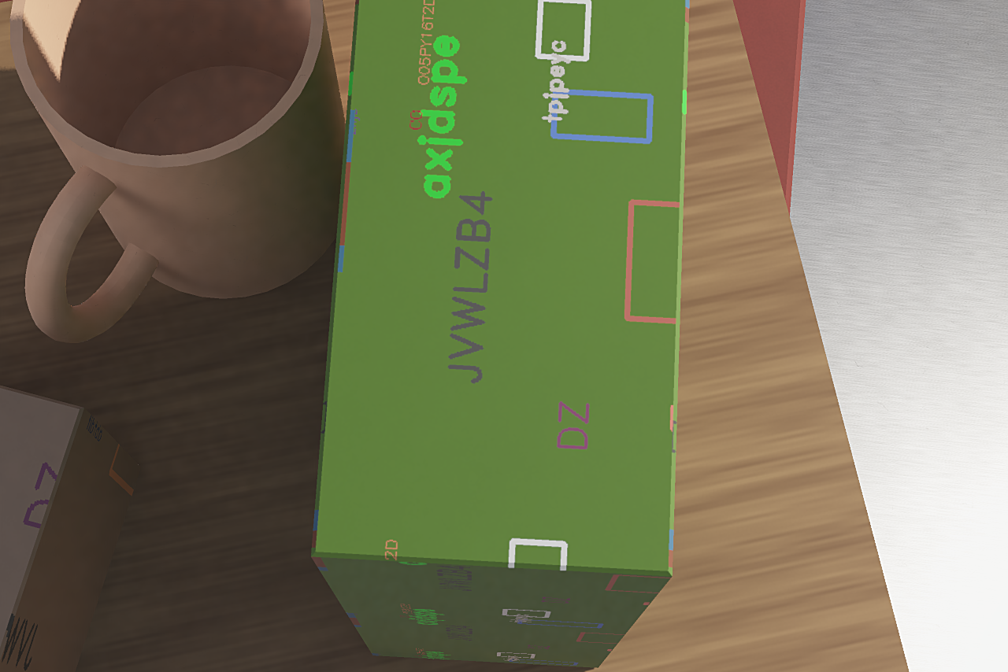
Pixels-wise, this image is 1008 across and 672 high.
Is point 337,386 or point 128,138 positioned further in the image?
point 128,138

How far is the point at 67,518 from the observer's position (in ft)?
1.53

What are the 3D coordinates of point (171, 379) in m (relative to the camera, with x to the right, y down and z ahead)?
(-0.097, 0.013, 0.539)

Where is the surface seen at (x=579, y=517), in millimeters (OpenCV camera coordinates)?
(13, 32, 325)

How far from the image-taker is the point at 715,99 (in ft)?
1.85

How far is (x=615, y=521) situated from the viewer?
325 millimetres

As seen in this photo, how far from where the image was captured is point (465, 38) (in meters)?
0.35

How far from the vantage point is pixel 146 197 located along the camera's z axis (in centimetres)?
45.9

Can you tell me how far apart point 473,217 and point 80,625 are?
0.746ft

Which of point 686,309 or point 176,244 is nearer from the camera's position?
point 176,244

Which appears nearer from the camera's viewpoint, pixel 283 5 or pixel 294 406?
pixel 283 5

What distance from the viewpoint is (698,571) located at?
1.728 ft

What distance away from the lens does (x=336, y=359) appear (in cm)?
33.1

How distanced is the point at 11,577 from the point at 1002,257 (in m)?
1.03

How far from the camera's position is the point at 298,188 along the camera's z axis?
48.7 cm

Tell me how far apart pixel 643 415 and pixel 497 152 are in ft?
0.18

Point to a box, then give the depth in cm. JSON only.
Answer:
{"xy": [505, 327], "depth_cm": 33.3}

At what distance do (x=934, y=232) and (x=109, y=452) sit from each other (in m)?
0.96
